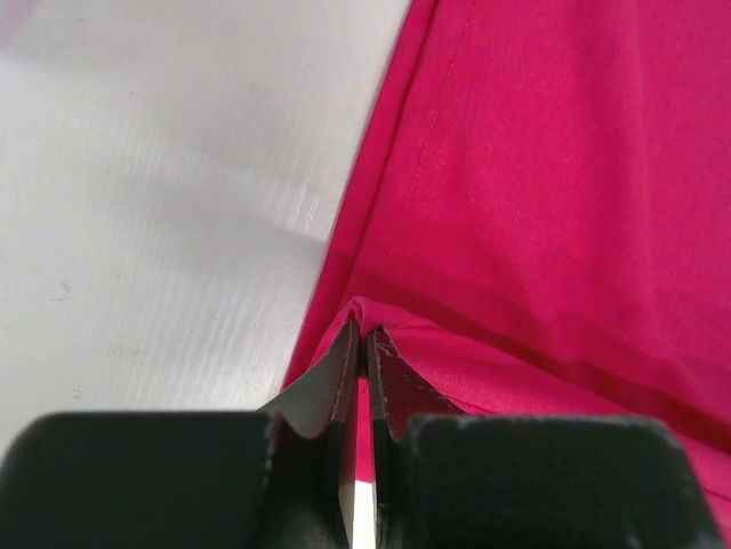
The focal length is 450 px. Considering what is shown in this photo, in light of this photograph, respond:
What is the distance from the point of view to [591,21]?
17.1 cm

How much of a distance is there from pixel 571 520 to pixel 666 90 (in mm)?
218

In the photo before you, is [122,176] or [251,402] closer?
[122,176]

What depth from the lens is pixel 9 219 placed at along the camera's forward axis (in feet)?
0.53

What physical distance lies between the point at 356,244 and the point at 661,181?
0.14m

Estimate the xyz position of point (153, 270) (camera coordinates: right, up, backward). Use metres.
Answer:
(-0.084, 0.004, -0.174)

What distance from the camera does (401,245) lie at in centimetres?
18.1

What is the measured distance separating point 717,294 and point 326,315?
19.1 cm

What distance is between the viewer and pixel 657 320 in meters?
0.20

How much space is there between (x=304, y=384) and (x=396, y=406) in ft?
0.07

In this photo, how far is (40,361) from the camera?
6.97 inches

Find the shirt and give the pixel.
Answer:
[537,172]

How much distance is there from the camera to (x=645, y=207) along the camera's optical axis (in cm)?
19.2

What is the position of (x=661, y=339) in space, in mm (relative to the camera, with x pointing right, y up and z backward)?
(140, -28, -205)

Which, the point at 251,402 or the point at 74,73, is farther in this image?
the point at 251,402

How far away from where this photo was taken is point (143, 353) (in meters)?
0.18

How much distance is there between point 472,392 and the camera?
18.4cm

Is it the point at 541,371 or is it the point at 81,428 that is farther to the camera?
the point at 541,371
